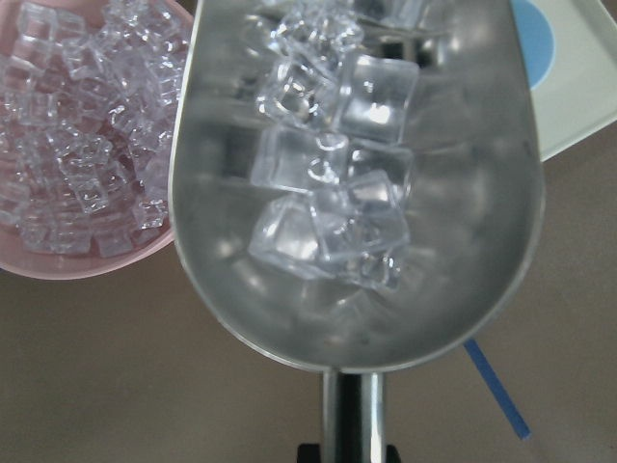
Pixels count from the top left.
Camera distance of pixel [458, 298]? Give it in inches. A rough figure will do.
about 5 in

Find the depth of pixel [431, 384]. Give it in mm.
about 347 mm

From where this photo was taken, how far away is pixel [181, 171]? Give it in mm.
about 144 mm

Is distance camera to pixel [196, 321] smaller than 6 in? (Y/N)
N

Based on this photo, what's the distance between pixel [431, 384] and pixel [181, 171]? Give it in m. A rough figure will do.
about 0.28 m

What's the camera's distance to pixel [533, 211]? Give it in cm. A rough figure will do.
about 14 cm

